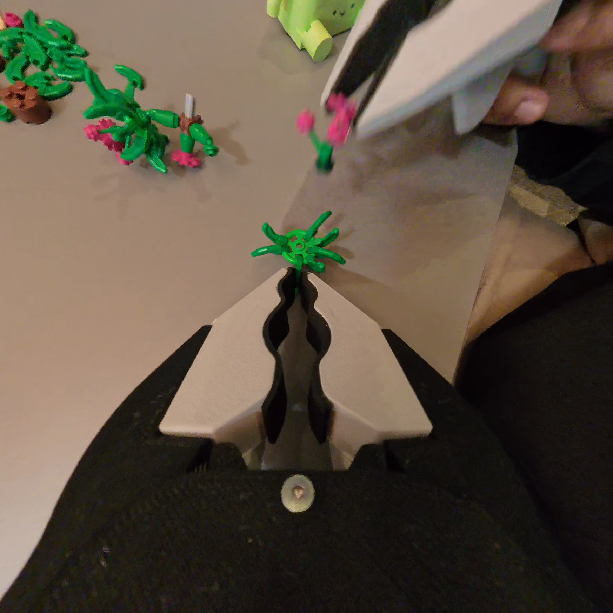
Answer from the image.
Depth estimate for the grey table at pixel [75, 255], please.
About 137 mm.
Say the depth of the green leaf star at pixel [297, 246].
About 143 mm.
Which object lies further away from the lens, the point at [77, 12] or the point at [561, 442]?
The point at [77, 12].
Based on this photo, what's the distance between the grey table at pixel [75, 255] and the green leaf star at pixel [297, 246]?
About 109 mm.
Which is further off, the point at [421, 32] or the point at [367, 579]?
The point at [421, 32].
